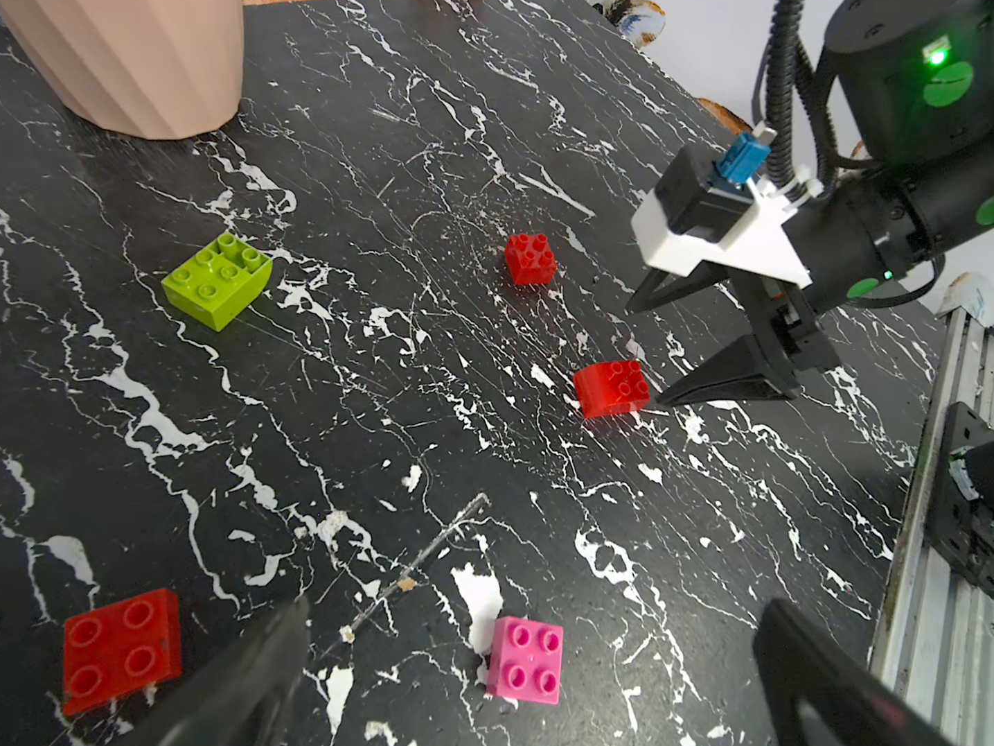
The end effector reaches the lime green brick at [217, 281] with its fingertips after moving 0.180 metres to the left, 0.008 metres up and 0.194 metres forward.
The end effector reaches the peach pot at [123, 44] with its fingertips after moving 0.227 metres to the left, 0.120 metres up and 0.242 metres forward.
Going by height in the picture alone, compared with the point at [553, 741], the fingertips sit higher.
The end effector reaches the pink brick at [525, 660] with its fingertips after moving 0.004 metres to the left, 0.136 metres down and 0.080 metres forward.
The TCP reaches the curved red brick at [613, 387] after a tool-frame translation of 0.053 metres to the right, 0.068 metres down and 0.213 metres forward.
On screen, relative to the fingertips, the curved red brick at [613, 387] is higher.
